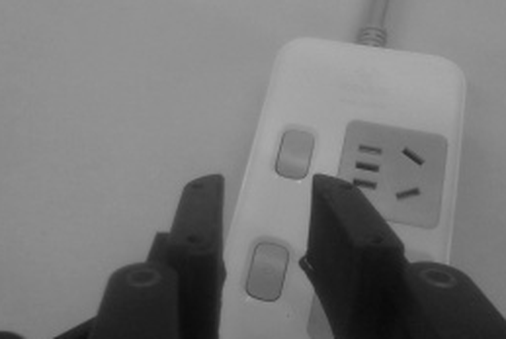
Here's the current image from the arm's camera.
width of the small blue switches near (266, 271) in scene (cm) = 1.1
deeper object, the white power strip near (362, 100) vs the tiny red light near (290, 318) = white power strip
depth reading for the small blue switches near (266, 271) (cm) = 13.8
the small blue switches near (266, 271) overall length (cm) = 1.9
